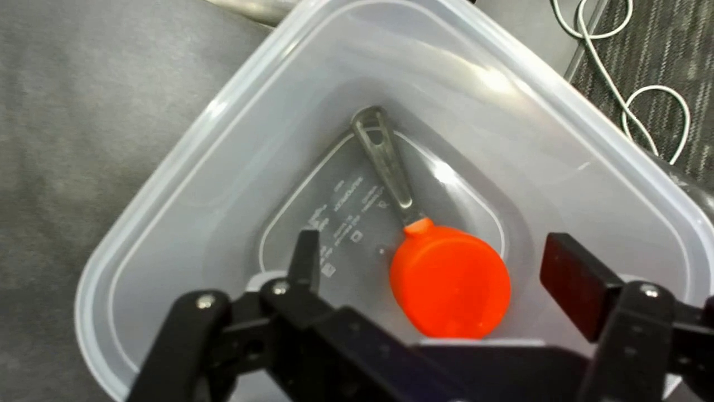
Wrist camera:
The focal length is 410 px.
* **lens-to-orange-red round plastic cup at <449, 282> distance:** 185 mm
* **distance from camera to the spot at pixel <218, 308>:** 102 mm
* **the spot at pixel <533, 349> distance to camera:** 93 mm
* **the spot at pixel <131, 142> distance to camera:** 221 mm
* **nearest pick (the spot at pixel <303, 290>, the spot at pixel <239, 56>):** The spot at pixel <303, 290>
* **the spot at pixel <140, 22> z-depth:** 218 mm
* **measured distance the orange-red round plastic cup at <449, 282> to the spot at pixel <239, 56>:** 159 mm
